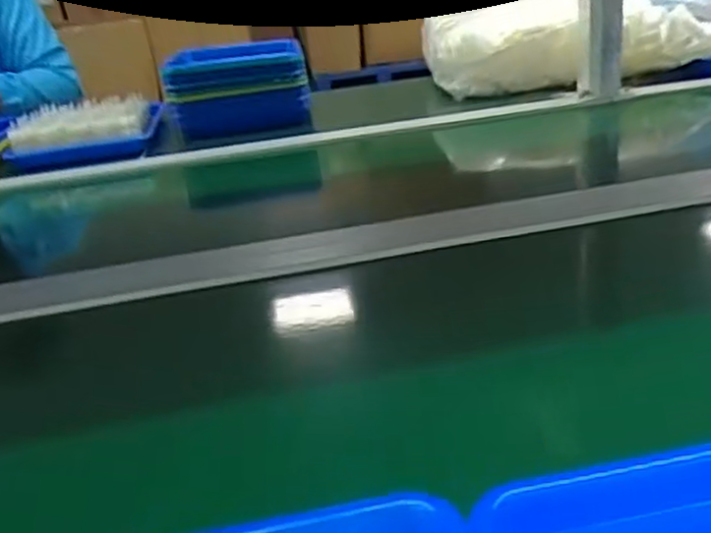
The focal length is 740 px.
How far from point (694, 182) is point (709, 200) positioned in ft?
0.151

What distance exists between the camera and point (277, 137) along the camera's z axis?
137.1 cm

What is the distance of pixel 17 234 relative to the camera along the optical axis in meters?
1.672

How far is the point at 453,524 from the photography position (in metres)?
0.377

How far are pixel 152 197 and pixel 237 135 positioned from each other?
187mm

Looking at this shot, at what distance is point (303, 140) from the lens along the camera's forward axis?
4.352 ft

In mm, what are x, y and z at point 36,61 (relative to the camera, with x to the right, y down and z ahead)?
(-686, -442, 1633)

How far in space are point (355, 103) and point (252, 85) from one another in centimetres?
28.4

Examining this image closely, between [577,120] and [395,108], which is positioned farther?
[395,108]

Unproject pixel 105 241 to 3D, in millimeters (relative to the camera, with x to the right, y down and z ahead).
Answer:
(-635, -64, 1921)

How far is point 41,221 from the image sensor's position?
5.553 feet

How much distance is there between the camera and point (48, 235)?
1.719 m

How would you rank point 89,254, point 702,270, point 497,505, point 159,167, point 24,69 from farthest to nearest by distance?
point 89,254
point 24,69
point 702,270
point 159,167
point 497,505

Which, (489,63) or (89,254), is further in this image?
(89,254)

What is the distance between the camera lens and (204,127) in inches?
52.25

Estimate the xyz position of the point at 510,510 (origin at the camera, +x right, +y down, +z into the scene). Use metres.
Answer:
(0.081, 0.127, 0.383)

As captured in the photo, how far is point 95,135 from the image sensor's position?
1.231m

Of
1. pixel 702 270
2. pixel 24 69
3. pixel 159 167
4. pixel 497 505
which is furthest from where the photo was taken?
pixel 24 69

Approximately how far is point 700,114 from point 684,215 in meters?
0.222

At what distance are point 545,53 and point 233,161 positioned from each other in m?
0.576

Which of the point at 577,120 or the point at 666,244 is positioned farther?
the point at 666,244

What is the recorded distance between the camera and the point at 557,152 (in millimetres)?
1330

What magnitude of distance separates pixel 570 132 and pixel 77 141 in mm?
834
